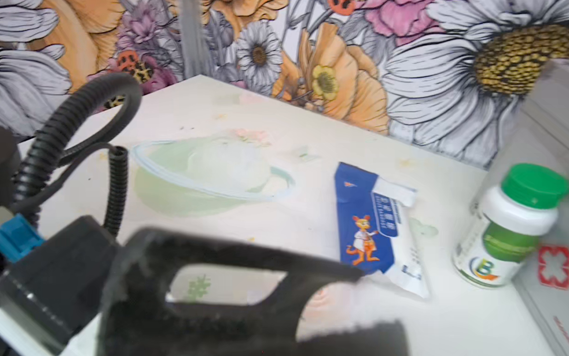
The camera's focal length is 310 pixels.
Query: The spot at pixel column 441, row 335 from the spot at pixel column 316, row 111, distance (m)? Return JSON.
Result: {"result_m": 0.462}
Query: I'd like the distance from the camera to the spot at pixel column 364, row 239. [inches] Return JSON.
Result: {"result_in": 12.3}
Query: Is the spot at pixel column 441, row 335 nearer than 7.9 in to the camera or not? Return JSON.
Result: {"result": false}
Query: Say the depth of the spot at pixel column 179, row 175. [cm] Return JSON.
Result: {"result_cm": 42.2}
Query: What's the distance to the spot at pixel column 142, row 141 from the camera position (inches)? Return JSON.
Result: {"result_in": 19.0}
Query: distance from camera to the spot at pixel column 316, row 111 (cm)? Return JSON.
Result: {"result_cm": 65.1}
